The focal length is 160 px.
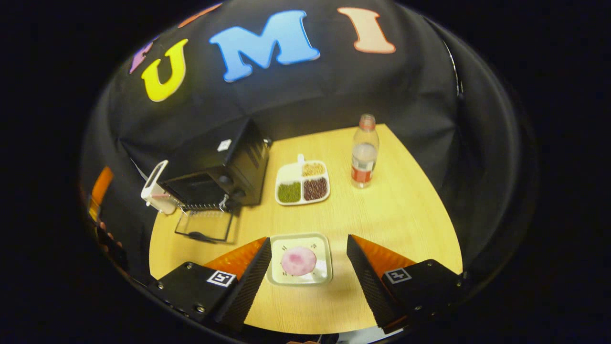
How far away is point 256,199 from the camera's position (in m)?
0.403

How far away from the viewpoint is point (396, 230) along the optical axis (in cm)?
29.1

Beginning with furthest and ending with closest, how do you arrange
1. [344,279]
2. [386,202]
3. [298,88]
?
1. [298,88]
2. [386,202]
3. [344,279]

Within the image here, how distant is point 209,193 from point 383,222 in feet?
1.642

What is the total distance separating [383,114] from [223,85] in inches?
23.12

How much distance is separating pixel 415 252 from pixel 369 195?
0.212m

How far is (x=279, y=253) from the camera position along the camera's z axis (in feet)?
1.028

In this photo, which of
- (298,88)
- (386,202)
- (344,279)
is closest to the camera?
(344,279)

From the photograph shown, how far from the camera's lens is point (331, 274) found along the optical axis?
0.253 meters

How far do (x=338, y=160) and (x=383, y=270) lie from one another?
1.416 feet

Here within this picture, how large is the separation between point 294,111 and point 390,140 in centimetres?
37.7

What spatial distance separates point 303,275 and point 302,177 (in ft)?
0.983

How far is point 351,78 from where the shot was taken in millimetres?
378

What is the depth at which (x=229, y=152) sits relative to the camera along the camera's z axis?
1.046 ft

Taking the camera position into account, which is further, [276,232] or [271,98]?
[271,98]

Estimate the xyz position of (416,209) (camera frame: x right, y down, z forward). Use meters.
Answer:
(0.286, 0.099, 0.309)

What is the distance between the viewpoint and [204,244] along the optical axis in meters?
0.358

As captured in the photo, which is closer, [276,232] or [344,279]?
[344,279]

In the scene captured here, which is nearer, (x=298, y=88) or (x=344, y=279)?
(x=344, y=279)

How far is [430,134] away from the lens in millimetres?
484

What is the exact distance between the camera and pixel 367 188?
0.390 m

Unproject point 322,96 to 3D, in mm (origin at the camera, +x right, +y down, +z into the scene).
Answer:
(53, -294, 439)

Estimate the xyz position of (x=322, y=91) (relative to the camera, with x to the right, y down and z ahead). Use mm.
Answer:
(53, -309, 420)
